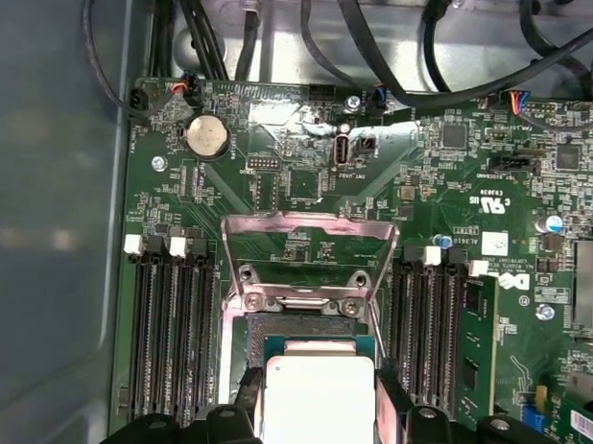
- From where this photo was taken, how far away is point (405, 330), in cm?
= 18.6
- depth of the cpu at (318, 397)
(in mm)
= 147
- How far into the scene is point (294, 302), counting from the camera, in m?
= 0.183
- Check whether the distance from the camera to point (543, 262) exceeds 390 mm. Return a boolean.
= false
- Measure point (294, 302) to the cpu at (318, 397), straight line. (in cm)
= 4.7
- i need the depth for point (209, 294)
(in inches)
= 7.3
